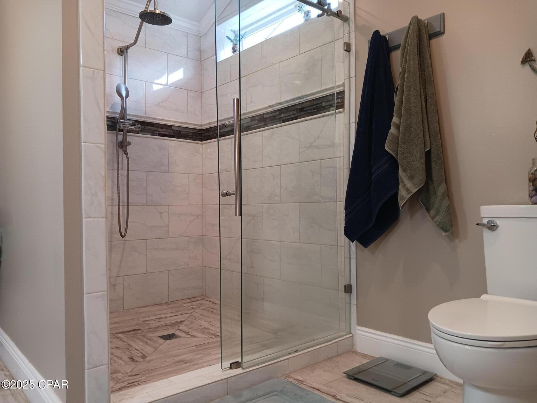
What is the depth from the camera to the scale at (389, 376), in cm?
194.6
